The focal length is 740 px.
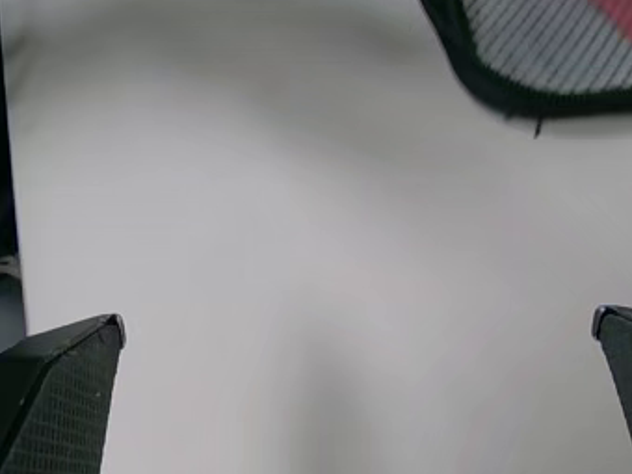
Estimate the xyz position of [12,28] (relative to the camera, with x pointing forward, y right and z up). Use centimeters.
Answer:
(29.6, -12.5, 8.6)

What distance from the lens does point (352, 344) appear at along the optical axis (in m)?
0.19

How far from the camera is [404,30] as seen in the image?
263 mm

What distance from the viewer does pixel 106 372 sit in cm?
9.6

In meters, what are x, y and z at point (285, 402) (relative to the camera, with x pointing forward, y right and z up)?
(0.177, -0.008, -0.041)

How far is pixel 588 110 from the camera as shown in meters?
0.22

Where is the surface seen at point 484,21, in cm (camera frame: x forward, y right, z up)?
(24.8, 5.6, 7.2)

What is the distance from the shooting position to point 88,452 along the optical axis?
86mm

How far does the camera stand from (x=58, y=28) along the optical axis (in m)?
0.29

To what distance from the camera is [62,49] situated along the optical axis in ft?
0.94

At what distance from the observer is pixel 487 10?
0.824 feet

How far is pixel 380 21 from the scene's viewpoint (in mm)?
268

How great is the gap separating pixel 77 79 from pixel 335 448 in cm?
17.9
